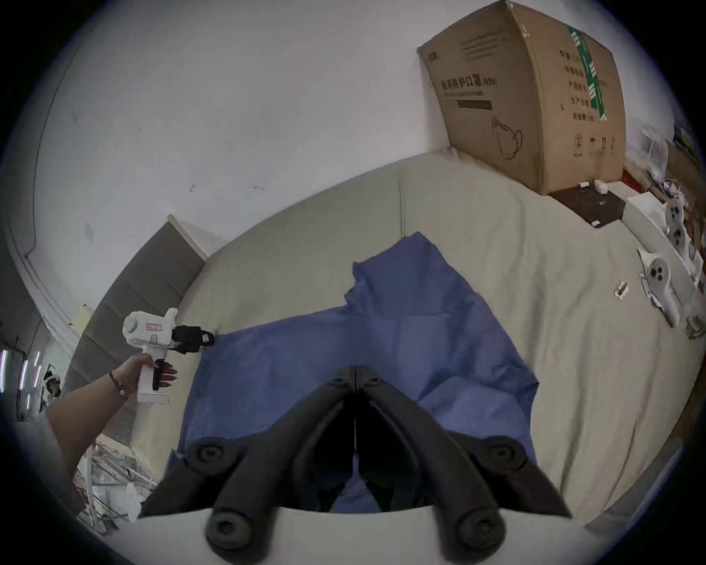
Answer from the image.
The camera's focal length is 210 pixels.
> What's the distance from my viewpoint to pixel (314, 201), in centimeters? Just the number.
85.1
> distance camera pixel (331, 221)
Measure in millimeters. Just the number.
623
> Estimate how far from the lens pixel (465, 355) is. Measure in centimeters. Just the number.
22.3
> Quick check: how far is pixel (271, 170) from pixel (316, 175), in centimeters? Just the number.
21.8
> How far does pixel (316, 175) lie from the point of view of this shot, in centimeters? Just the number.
88.5
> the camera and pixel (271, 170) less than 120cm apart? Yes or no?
yes
